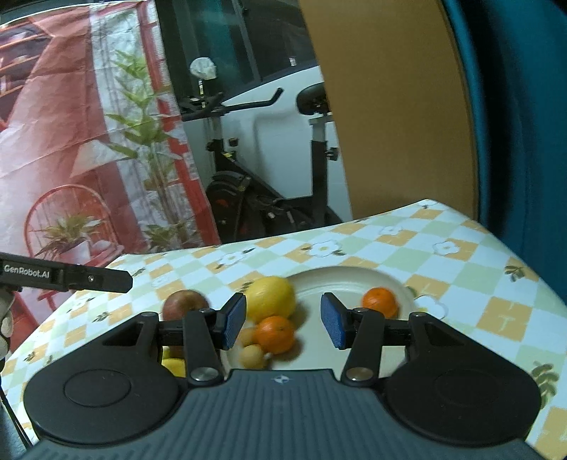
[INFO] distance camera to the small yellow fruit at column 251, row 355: 22.4 centimetres
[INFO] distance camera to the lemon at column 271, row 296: 26.5 centimetres
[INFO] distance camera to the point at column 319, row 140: 93.8 centimetres
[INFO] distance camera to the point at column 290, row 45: 117.3 centimetres
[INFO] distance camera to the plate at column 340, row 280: 31.6 centimetres
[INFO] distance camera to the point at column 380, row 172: 55.3 centimetres
